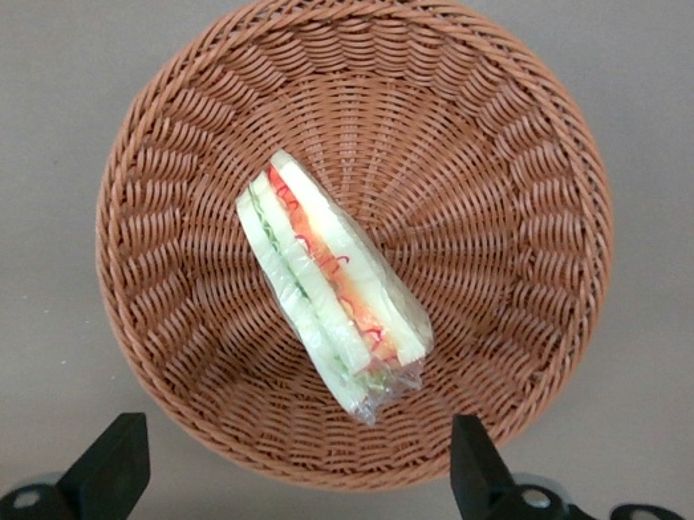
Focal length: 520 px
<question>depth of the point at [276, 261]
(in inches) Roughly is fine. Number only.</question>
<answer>11</answer>
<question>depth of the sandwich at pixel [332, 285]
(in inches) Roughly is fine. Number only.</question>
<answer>10</answer>
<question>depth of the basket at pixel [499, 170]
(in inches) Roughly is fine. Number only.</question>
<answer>13</answer>
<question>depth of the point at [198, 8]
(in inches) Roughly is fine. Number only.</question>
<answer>12</answer>
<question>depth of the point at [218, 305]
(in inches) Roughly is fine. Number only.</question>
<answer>13</answer>
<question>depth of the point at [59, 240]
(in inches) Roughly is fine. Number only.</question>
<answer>14</answer>
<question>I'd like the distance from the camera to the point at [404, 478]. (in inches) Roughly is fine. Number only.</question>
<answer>13</answer>
